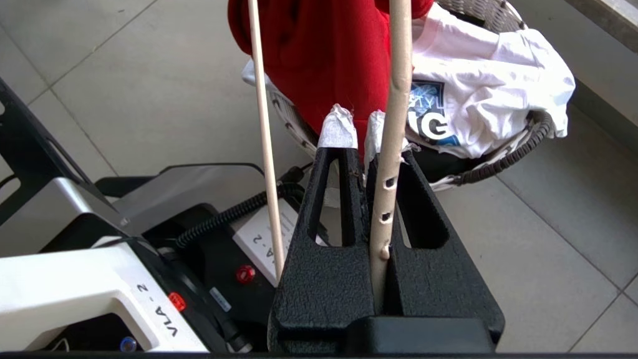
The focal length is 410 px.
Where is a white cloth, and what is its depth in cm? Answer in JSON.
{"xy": [491, 76], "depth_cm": 53.6}
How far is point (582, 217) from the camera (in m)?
0.811
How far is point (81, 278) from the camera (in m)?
0.325
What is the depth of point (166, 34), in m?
1.012
